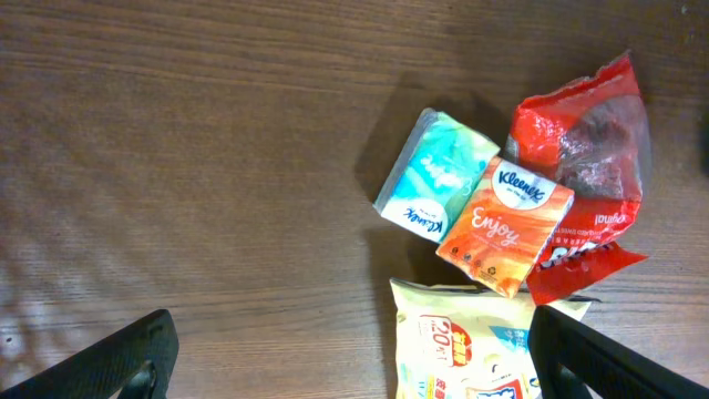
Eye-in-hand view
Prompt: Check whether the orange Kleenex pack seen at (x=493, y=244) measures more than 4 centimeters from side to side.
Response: yes

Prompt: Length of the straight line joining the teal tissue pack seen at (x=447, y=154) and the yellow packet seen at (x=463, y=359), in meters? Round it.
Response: About 0.13 meters, straight-line.

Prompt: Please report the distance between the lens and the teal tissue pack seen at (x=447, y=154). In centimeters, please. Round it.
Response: Around 22 centimeters.

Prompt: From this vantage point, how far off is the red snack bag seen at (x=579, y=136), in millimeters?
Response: It's about 216 millimeters away.

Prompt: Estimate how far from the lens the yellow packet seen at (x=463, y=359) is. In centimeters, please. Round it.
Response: 24 centimeters or so.

